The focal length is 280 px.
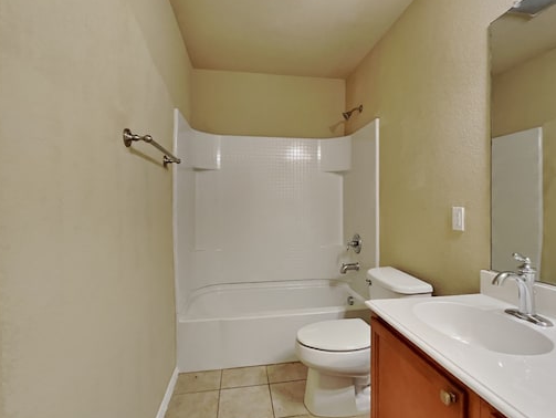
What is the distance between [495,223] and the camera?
3.80ft

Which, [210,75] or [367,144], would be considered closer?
[367,144]

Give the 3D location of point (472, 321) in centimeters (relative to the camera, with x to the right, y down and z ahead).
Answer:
(72, 41, 103)

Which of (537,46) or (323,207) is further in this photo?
(323,207)

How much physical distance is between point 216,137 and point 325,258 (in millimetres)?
1595

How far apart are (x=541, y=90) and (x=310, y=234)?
207 centimetres

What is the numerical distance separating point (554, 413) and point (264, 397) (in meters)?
1.56

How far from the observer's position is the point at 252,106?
278 centimetres

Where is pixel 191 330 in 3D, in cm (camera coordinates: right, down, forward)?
(-60, 84, 201)

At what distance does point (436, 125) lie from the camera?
146 centimetres

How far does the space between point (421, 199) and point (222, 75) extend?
216 cm

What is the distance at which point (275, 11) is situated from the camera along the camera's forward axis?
1766 mm

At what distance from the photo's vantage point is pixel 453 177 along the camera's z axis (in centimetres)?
136

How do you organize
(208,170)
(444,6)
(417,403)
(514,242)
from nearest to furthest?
(417,403) → (514,242) → (444,6) → (208,170)

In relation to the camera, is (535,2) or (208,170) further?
(208,170)

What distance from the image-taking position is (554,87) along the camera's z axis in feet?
3.13

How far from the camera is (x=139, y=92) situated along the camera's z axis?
123cm

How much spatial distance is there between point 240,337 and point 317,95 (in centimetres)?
235

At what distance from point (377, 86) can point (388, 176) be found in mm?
736

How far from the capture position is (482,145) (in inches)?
47.5

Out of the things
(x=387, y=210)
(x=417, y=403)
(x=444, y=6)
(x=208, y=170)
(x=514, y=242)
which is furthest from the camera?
(x=208, y=170)

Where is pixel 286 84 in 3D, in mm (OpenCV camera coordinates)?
(94, -1271, 2806)

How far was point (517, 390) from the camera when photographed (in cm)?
57
